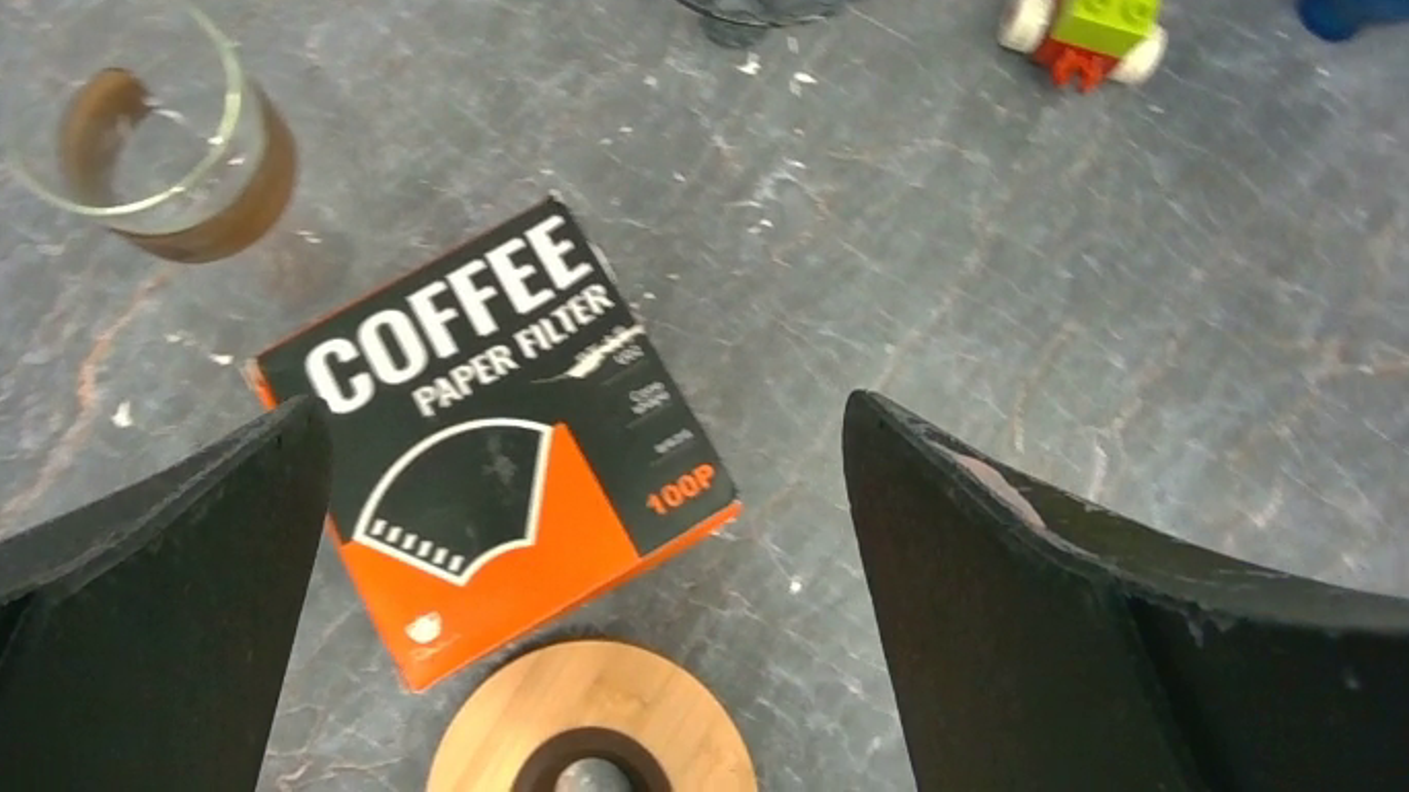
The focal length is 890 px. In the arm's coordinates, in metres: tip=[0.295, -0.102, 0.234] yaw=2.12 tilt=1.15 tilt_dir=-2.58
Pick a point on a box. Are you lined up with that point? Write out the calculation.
Box: at (527, 474)
Going straight down, the gripper lands at: (610, 482)
Gap right in the image ≈ -0.028 m
Gap up in the image ≈ 0.003 m
Image right, in the arm's axes = (cos(yaw), sin(yaw)) = (cos(2.12), sin(2.12)) = (-0.522, 0.853)
Image up, in the arm's axes = (-sin(yaw), cos(yaw)) = (-0.853, -0.522)
Move = gap right × image right + gap up × image up = -0.028 × (-0.522, 0.853) + 0.003 × (-0.853, -0.522) = (0.012, -0.025) m
New position = tip + move = (0.295, -0.102) + (0.012, -0.025) = (0.307, -0.127) m
Length of the move = √(0.012² + (-0.025)²) = 0.028 m
Lined up (within 0.02 m)? 0.028 ≥ 0.02, so no
